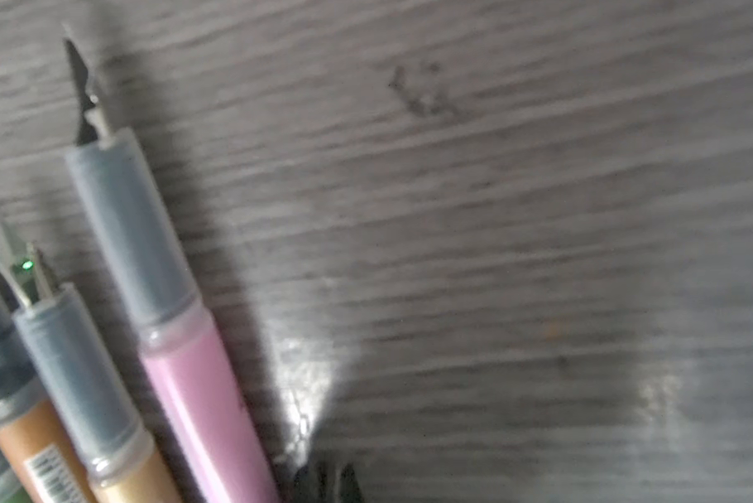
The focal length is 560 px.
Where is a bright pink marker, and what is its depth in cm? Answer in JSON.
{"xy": [192, 381], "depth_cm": 8.3}
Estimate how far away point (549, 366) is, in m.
0.080
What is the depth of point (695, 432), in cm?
7.7
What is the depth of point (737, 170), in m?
0.066
